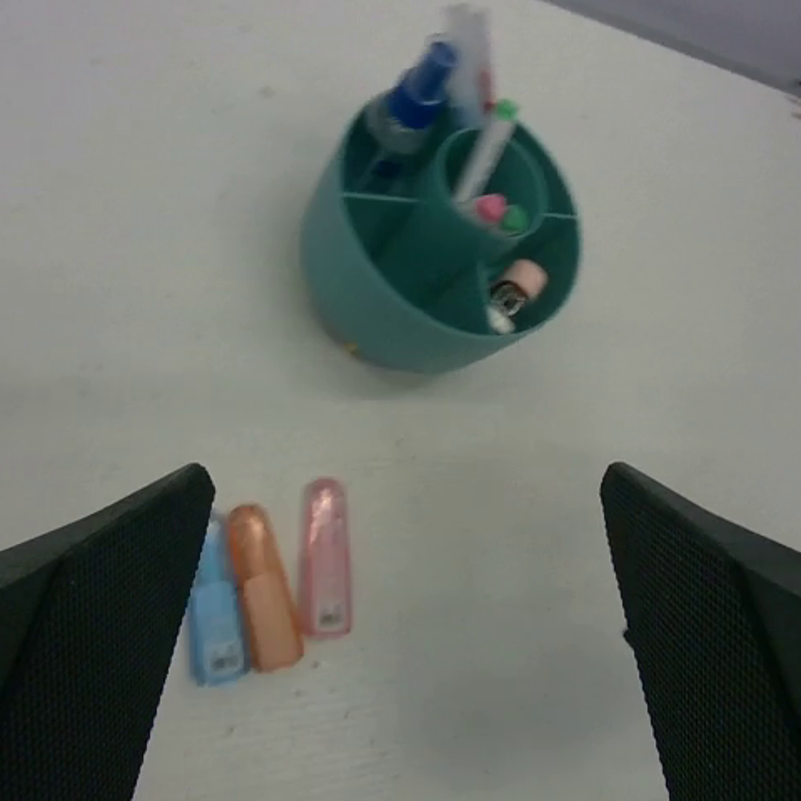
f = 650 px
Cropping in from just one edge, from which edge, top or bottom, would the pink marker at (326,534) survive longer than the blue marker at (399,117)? top
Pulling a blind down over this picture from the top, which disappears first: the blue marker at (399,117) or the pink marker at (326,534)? the blue marker
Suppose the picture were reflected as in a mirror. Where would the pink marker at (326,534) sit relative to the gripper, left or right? right
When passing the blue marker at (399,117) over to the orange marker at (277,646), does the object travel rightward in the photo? no
